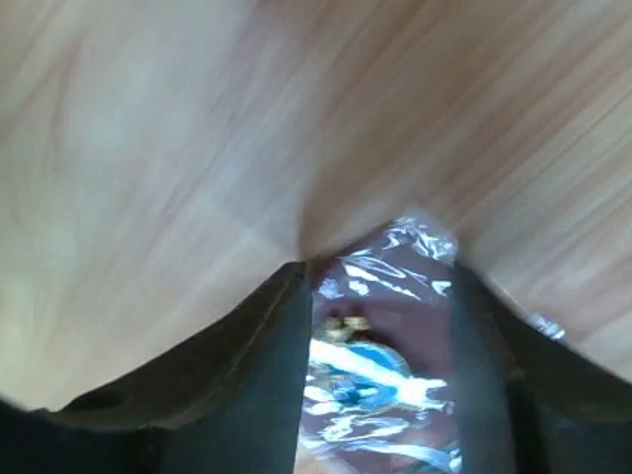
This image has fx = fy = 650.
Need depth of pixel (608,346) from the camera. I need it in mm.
roughly 155mm

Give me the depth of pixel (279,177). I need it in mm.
roughly 140mm

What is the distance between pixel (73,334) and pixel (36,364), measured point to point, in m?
roughly 0.021m

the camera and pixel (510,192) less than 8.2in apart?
yep

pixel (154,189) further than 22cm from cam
nope

